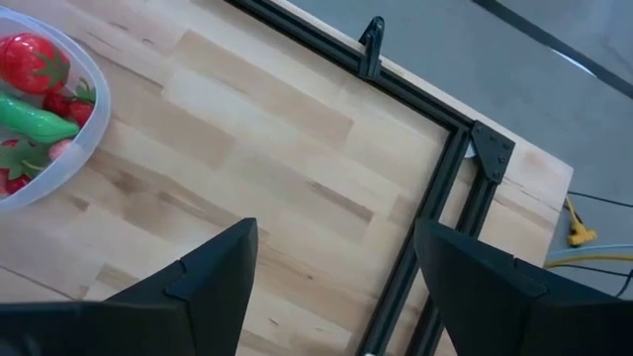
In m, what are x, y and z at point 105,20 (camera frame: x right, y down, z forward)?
(-0.232, -0.175, 0.352)

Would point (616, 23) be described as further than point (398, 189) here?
Yes

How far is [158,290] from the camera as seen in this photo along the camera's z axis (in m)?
0.060

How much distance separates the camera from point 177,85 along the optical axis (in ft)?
1.170

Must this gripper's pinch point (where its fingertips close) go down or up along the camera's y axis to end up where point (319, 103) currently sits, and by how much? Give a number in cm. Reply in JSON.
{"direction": "up", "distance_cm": 10.8}

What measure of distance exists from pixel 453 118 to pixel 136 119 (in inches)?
14.45

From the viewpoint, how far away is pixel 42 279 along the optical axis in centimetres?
30.8

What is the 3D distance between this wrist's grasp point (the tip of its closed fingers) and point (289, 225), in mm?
254

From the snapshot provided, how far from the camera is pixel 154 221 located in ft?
1.096

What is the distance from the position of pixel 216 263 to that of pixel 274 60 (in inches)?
13.67

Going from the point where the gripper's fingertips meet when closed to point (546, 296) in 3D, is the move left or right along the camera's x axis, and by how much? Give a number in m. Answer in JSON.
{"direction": "right", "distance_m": 0.032}

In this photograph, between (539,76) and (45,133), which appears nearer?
(45,133)

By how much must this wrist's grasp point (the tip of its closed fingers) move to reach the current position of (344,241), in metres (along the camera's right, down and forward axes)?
(0.023, 0.054, 0.257)

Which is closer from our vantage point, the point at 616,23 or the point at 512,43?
the point at 512,43

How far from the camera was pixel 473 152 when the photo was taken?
388 mm

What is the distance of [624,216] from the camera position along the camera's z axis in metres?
1.408

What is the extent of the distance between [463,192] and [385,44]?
3.562ft

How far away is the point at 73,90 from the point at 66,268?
17.7 cm

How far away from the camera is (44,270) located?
12.19 inches

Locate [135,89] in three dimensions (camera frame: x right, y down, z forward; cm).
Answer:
(-19.7, -9.7, 34.8)

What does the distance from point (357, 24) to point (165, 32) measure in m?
1.107

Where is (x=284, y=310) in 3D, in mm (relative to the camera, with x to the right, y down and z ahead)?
(-33, 142, 345)

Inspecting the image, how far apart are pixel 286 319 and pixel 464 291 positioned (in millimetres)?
299

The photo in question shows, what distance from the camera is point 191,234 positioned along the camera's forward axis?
1.111 feet

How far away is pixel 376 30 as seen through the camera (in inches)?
14.72

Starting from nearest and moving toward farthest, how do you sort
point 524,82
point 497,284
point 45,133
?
1. point 497,284
2. point 45,133
3. point 524,82

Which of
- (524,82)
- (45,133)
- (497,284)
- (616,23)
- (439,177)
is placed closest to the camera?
(497,284)
